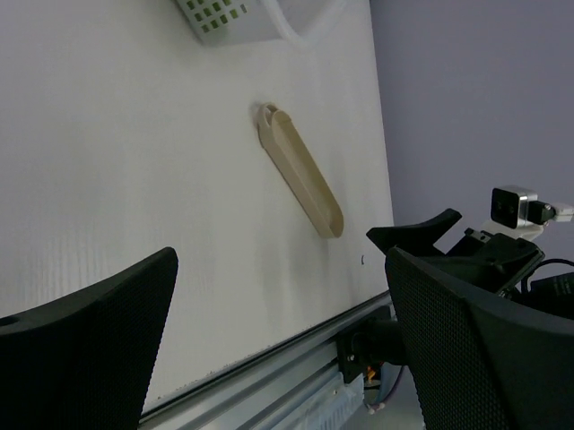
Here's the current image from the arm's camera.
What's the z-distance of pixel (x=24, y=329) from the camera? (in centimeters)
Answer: 7.0 centimeters
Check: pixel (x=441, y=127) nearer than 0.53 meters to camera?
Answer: no
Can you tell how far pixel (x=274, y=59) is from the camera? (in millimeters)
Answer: 427 millimeters
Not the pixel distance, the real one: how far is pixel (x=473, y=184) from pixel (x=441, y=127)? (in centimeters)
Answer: 14.6 centimeters
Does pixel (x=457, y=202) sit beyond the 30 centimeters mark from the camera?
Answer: yes
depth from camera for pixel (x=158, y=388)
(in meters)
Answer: 0.250 meters
